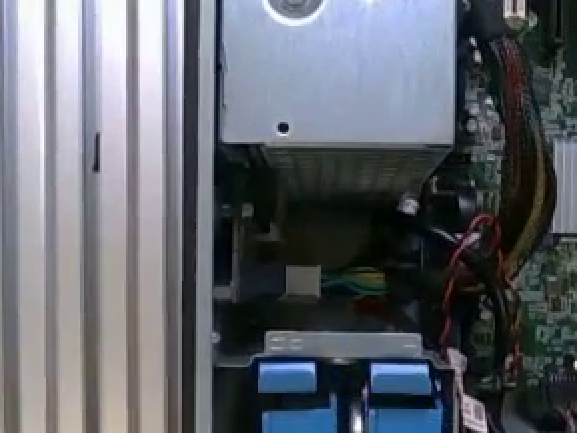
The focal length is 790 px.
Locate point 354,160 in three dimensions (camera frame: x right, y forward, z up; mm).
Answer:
(20, 238, 16)

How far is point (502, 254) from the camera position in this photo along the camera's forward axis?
0.297 m

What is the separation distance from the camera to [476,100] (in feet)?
1.164

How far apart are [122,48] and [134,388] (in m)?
0.160

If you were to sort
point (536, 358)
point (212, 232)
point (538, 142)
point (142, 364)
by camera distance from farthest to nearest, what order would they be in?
1. point (142, 364)
2. point (536, 358)
3. point (538, 142)
4. point (212, 232)

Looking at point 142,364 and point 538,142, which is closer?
point 538,142

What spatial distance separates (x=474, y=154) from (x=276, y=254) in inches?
5.30

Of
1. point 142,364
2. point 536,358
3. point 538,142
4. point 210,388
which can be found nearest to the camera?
point 210,388

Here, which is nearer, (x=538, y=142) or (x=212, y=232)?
(x=212, y=232)

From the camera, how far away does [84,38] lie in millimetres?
390

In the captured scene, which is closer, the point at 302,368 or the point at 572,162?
the point at 302,368

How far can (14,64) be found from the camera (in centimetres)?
38.9

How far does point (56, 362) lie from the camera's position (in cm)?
37.3

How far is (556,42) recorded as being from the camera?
1.169 feet

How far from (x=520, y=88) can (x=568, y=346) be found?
0.416 ft

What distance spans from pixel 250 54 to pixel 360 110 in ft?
0.107

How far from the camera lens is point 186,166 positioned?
0.696 ft

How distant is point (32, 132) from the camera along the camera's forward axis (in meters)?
0.384

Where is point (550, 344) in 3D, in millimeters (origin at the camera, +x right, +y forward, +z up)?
(118, 349, -57)

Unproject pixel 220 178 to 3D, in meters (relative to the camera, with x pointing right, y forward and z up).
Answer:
(-0.019, 0.229, 0.010)

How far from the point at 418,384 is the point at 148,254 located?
194 millimetres

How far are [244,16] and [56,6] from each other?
0.669 ft

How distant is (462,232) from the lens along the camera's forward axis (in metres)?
0.319
